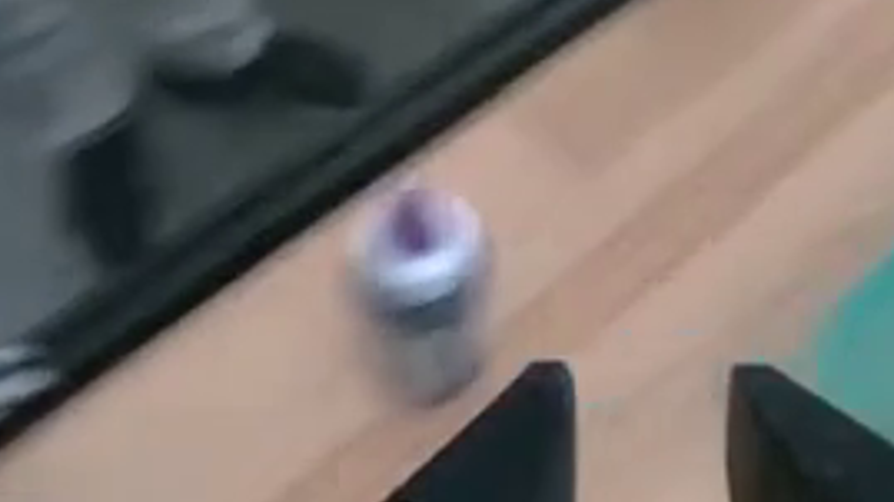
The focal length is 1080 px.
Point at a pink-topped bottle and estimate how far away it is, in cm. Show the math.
Position in the image: (423, 241)
Edges: (363, 294), (480, 294)
Apparent size = 480 - 363 = 117 px
Actual size ≈ 3.3 cm
Depth = focal length * actual size / apparent size = 1080 * 3.3 / 117 = 30.5 cm
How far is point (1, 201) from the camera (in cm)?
111.2
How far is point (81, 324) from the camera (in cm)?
36.2
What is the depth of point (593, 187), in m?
0.403
